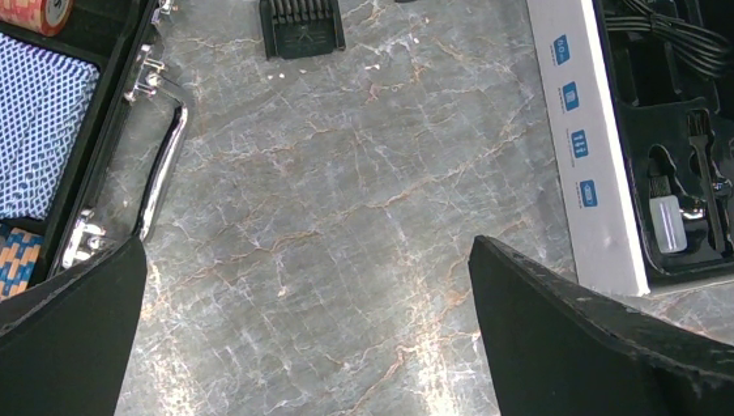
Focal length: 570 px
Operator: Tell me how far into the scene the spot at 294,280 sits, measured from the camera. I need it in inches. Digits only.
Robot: 13.4
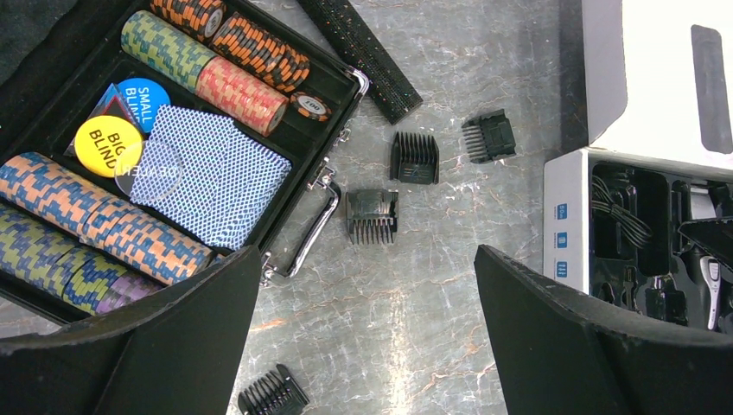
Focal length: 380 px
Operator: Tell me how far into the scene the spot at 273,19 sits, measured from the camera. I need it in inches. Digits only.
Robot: 13.1
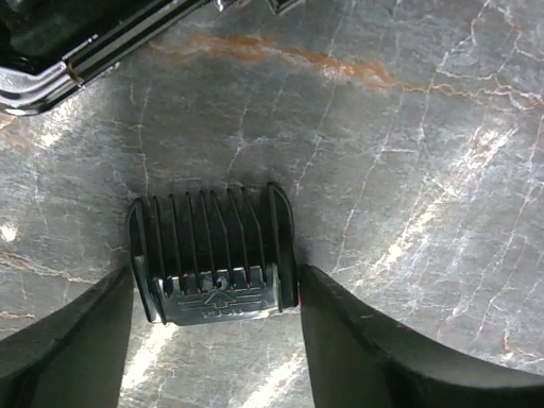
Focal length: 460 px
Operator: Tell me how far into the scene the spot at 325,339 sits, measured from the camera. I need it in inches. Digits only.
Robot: 4.5
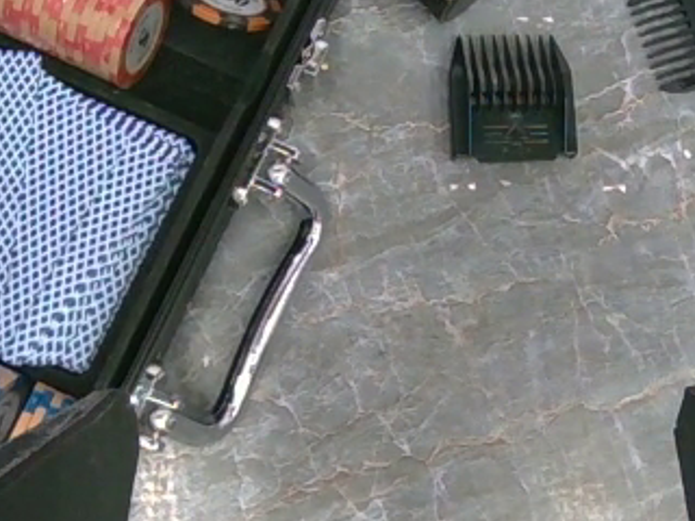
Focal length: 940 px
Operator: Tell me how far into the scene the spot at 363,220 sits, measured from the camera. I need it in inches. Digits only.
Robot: 14.4
